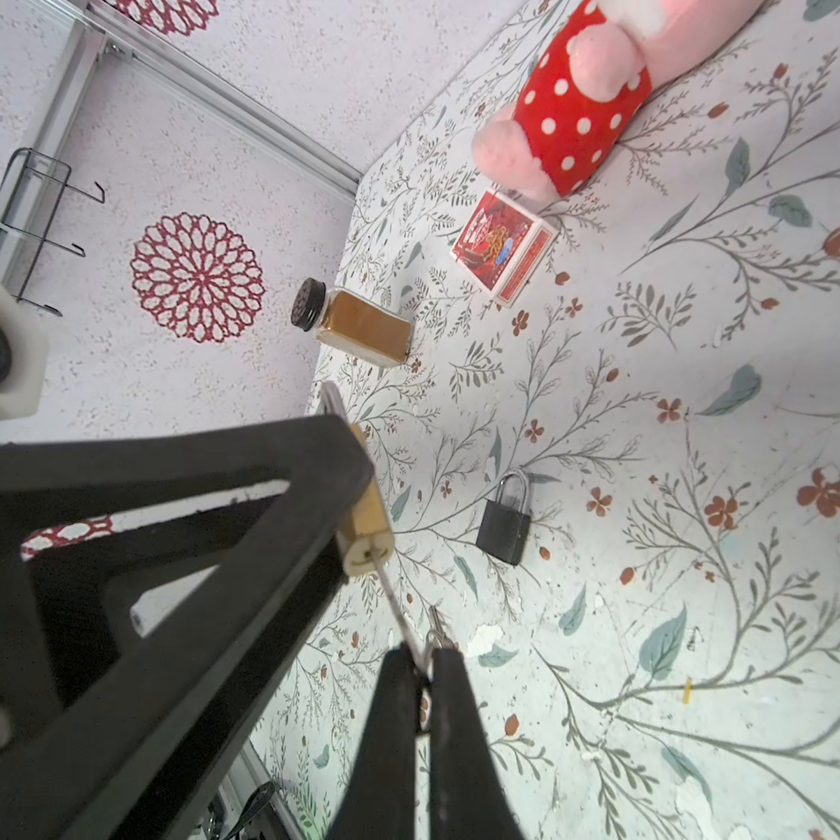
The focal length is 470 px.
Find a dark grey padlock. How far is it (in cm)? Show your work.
Location: (506, 523)
Edge pixels: (496, 557), (519, 469)
Span in the image = sqrt((519 - 496)**2 + (557 - 469)**2) = 91 px
True span ~ 5.1 cm
Distance from the camera = focal length * true span / span in the image = 470 * 5.1 / 91 = 26.3 cm
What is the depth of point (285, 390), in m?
0.717
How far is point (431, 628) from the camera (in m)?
0.316
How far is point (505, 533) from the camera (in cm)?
27.3
